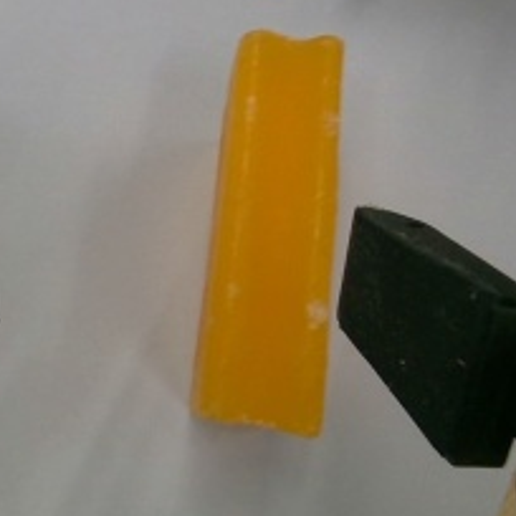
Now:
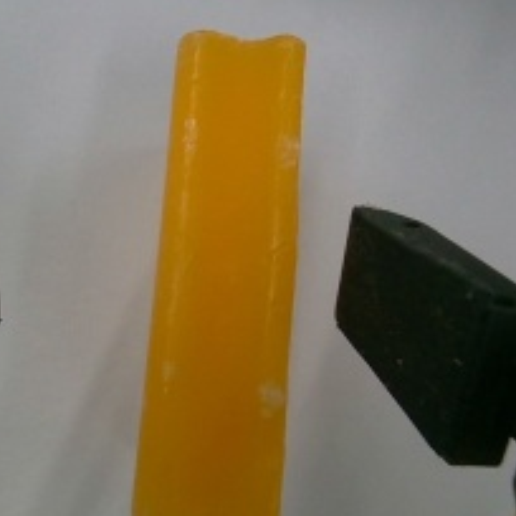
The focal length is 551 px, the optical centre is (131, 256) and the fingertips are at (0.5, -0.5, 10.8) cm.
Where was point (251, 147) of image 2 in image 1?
[300, 121]
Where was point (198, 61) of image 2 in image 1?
[256, 53]
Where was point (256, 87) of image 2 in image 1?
[304, 74]
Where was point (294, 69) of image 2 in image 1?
[335, 61]
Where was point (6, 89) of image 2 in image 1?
[72, 87]
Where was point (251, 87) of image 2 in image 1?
[300, 74]
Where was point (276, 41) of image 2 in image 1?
[320, 40]
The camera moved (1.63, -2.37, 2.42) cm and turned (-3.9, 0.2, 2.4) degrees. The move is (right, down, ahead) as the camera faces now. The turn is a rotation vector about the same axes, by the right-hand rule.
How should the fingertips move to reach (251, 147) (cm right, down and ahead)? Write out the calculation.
In image 1: (300, 121)
Lens distortion: small
Without the rotation = (300, 121) rotated by (3.9, -0.2, -2.4) degrees = (295, 74)
Shift in y = 74 - 147 = -73 px
Pixels from centre = 74 - 256 = -182 px
Depth = (focal length * move down - pixels from centre * move ahead) / shift = (551 * (-2.37) - (-182) * 2.42) / (-73) = (-1305.87 - (-440.44)) / (-73) = -865.43 / (-73) = 11.9 cm
Right of the camera = (x - centre x) * depth / focal length = (251 - 131) * 11.9 / 551 = 2.6 cm
Down from the camera = (y - centre y) * depth / focal length = (147 - 256) * 11.9 / 551 = -2.4 cm
Offset = (right, down, depth) - fingertips = (2.6, -2.4, 11.9) - (0.5, -0.5, 10.8) = (2.1, -1.9, 1.1) cm
Between the fingers? no
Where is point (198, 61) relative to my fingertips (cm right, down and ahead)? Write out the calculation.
In image 1: (256, 53)
Lens distortion: small
Without the rotation = (256, 53) rotated by (3.9, -0.2, -2.4) degrees = (248, 4)
Shift in y = 4 - 61 = -57 px
Pixels from centre = 4 - 256 = -252 px
Depth = (focal length * move down - pixels from centre * move ahead) / shift = (551 * (-2.37) - (-252) * 2.42) / (-57) = (-1305.87 - (-609.84)) / (-57) = -696.03 / (-57) = 12.2 cm
Right of the camera = (x - centre x) * depth / focal length = (198 - 131) * 12.2 / 551 = 1.5 cm
Down from the camera = (y - centre y) * depth / focal length = (61 - 256) * 12.2 / 551 = -4.3 cm
Offset = (right, down, depth) - fingertips = (1.5, -4.3, 12.2) - (0.5, -0.5, 10.8) = (1.0, -3.8, 1.4) cm
Between the fingers? no
